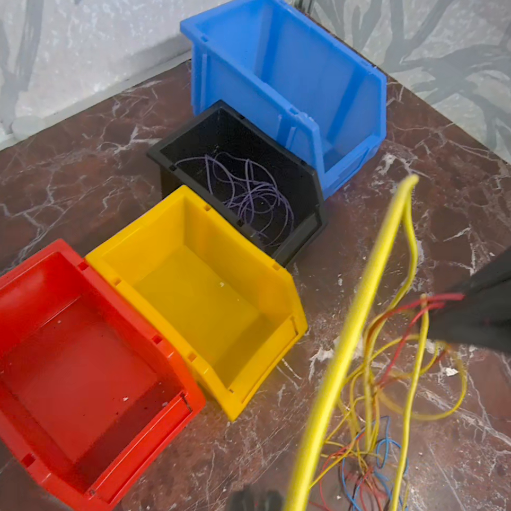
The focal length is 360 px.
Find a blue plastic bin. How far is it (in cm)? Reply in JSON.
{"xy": [295, 85], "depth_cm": 52.6}
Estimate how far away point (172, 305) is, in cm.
38.4
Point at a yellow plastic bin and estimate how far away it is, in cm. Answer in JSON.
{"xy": [195, 300], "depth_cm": 39.2}
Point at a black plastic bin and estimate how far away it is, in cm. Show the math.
Position in the image: (195, 136)
Endpoints: (173, 134), (313, 237)
Size in the image = √((313 − 173)² + (237 − 134)²) = 174 px
True size ≈ 18.8 cm
Depth = focal length × true size / size in the image = 360 × 18.8 / 174 = 38.9 cm
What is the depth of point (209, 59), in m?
0.417
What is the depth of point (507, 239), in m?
0.526
